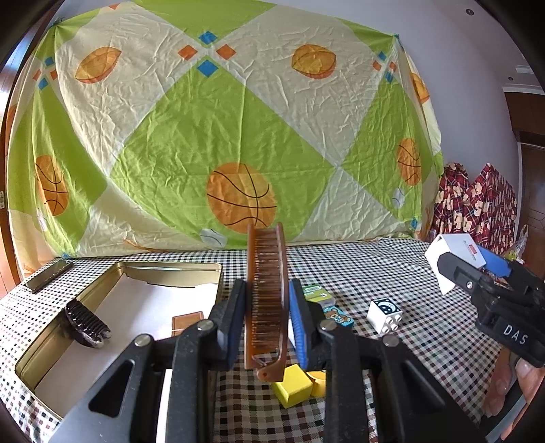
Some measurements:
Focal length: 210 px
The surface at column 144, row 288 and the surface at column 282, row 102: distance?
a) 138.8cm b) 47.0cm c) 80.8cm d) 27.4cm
b
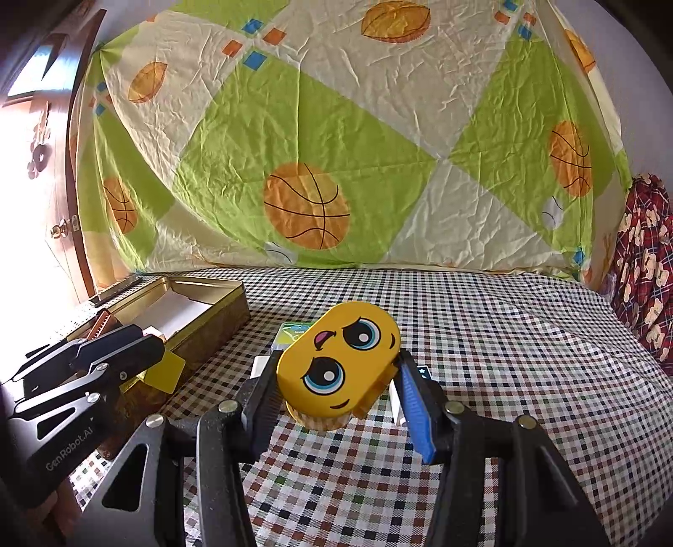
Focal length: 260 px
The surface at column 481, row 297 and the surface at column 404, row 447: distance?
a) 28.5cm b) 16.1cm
a
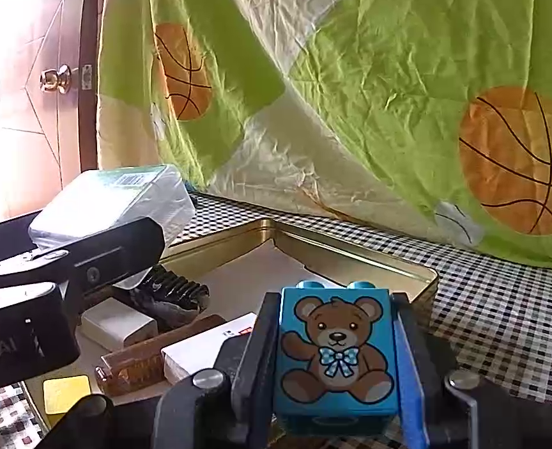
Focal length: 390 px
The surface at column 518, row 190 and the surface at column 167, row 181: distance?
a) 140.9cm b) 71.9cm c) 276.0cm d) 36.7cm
d
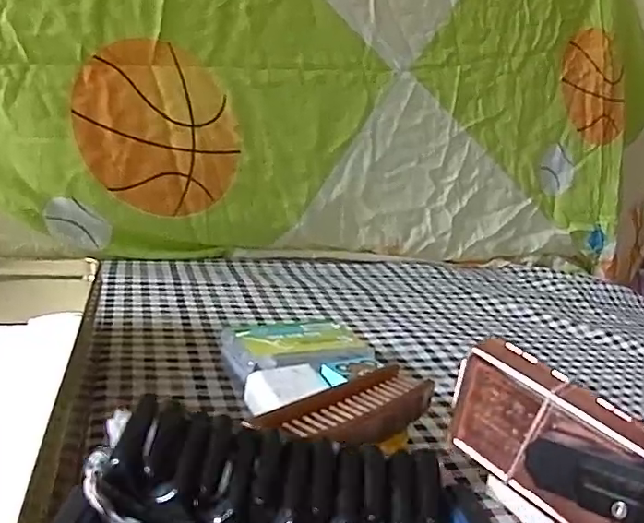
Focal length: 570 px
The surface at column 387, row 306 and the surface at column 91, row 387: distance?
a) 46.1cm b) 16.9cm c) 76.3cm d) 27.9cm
d
